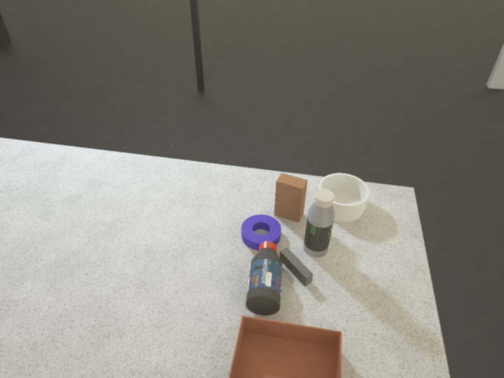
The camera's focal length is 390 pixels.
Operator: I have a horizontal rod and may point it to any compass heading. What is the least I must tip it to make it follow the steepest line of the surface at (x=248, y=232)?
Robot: 1°
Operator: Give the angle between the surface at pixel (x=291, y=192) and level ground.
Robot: 90°
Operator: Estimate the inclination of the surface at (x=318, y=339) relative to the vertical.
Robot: 0°
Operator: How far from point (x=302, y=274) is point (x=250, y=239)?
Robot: 11.0 cm
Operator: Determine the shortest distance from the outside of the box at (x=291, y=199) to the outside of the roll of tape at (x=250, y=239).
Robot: 2.2 cm
